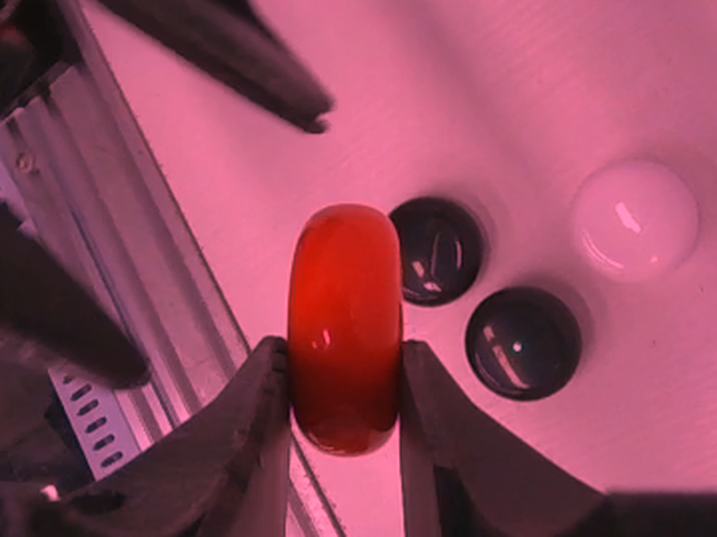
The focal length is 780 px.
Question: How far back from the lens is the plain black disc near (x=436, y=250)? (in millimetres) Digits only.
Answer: 336

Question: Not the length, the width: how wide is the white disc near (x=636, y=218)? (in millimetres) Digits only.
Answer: 48

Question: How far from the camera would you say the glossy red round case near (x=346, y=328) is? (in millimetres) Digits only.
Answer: 131

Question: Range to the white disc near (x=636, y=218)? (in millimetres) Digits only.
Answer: 307

